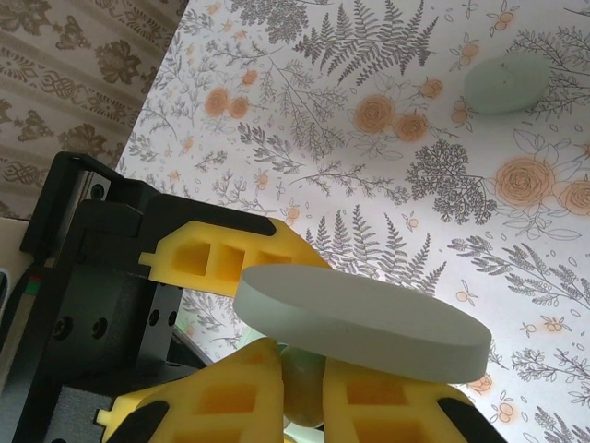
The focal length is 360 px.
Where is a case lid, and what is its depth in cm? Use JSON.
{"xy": [359, 320], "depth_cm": 6.9}
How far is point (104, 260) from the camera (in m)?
0.102
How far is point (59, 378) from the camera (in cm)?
10.0
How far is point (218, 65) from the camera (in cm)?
47.6
